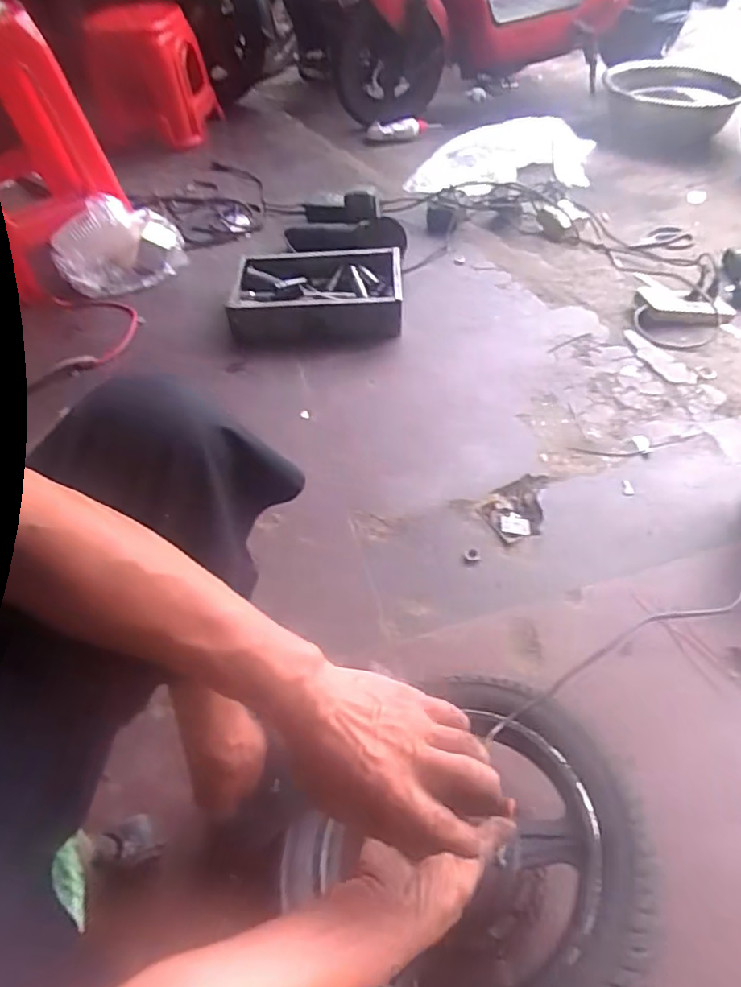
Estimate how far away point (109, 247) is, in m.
1.380
